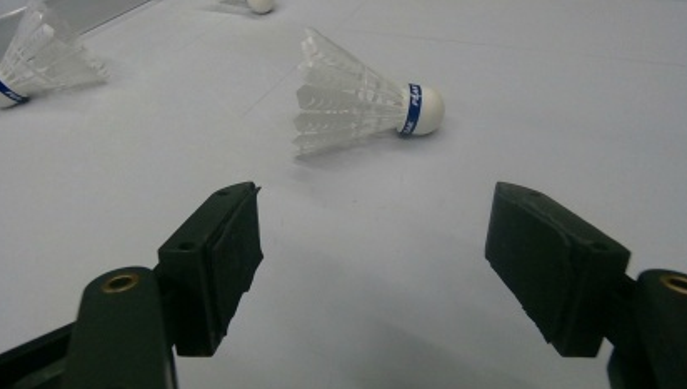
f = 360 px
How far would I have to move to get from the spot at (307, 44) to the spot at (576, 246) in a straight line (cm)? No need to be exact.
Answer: roughly 14 cm
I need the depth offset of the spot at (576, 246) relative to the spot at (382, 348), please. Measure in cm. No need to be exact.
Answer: Close to -6 cm.
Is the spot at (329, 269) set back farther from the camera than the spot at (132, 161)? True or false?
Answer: False
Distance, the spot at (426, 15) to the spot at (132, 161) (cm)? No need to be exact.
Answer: Estimated: 26 cm.
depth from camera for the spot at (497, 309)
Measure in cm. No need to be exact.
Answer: The depth is 13 cm.
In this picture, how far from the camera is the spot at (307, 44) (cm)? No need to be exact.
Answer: Roughly 17 cm from the viewpoint.
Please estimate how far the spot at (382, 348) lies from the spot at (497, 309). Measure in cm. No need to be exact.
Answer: Close to 4 cm.
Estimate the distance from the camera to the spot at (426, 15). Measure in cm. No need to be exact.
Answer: Looks like 31 cm.
